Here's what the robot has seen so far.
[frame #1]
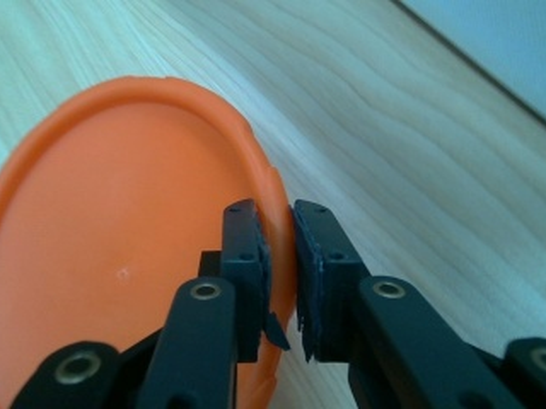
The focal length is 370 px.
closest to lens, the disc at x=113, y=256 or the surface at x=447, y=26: The disc at x=113, y=256.
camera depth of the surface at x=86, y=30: 19 cm.
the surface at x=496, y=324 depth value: 14 cm.
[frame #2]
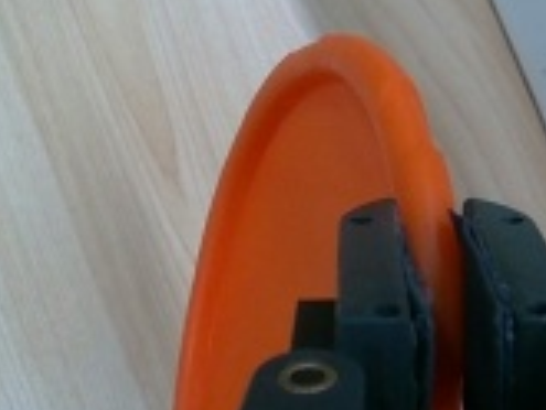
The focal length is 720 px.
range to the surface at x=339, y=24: 30 cm.
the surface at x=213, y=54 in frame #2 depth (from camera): 29 cm.
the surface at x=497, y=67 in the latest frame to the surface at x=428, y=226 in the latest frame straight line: 22 cm.
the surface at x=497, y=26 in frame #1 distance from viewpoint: 16 cm.
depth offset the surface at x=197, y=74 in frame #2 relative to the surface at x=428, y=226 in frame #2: 18 cm.
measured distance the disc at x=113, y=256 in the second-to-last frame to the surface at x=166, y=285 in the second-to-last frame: 3 cm.
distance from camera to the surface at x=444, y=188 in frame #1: 15 cm.
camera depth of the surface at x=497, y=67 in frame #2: 30 cm.
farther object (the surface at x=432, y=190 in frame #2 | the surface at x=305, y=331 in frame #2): The surface at x=432, y=190 in frame #2.
